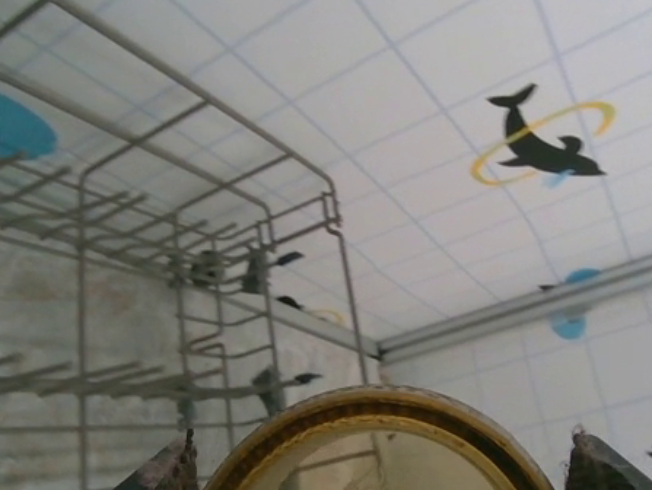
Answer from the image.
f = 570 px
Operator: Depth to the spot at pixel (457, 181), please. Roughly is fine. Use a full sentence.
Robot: Seen from the camera, the spot at pixel (457, 181) lies at a depth of 52 cm.
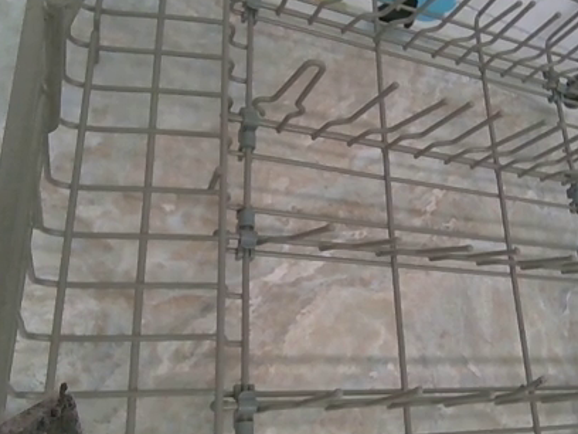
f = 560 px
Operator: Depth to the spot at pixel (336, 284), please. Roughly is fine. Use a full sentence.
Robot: Seen from the camera, the spot at pixel (336, 284) lies at a depth of 41 cm.
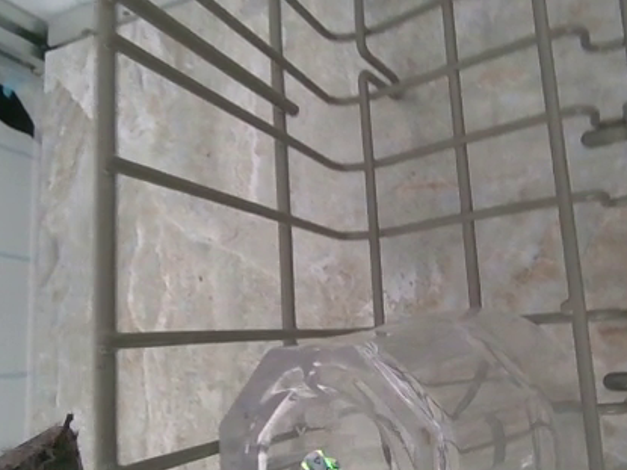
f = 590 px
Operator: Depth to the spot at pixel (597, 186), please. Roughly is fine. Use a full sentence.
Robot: Seen from the camera, the spot at pixel (597, 186) lies at a depth of 24 cm.
